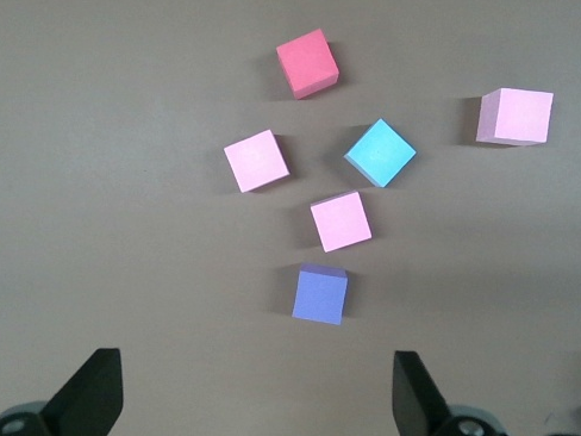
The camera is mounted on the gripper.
Point (458, 43) is how far from the camera?
60.6 cm
Given 160 cm, is point (242, 265) nearer the camera than that?
Yes
how far away is point (145, 412) from the camera in this shot
67.1 cm
How far back from the lens is point (360, 279)?
63.9 cm
What distance separates point (195, 234) from point (360, 279)?
23.6 cm
